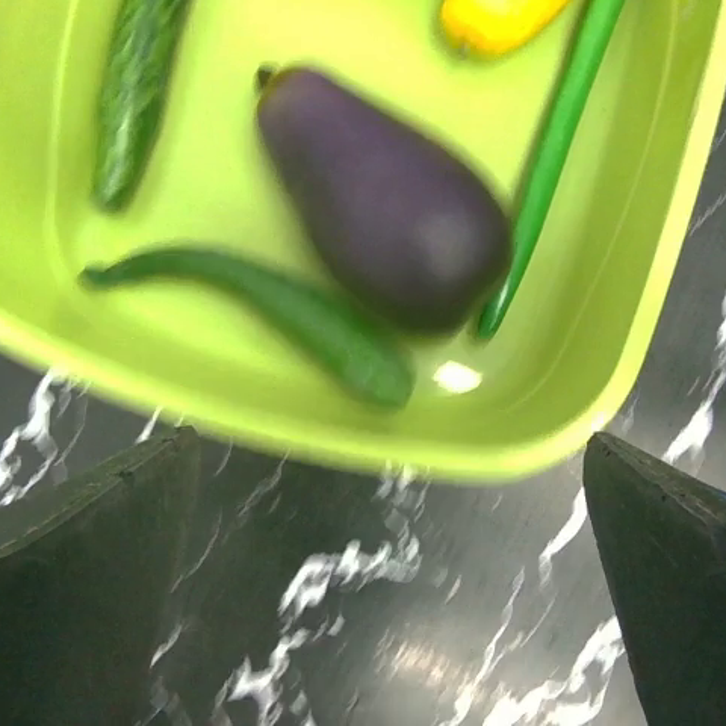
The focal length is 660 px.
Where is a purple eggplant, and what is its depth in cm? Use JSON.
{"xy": [407, 227], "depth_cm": 24.5}
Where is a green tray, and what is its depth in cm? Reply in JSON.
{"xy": [510, 427], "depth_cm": 25.5}
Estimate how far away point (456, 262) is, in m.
0.248
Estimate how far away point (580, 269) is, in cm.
29.1
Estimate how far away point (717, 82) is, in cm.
23.8
